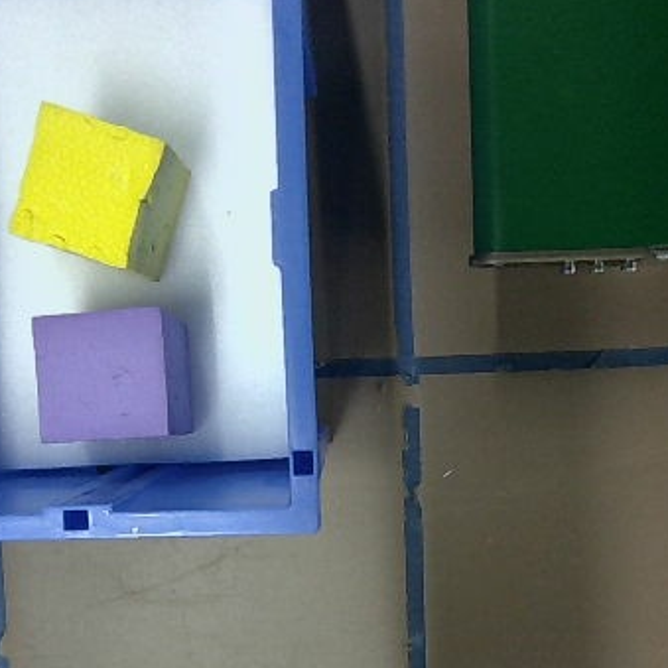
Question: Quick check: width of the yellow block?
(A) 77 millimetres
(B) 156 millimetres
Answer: A

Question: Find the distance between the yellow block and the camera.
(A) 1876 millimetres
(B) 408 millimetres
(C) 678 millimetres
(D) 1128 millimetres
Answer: B

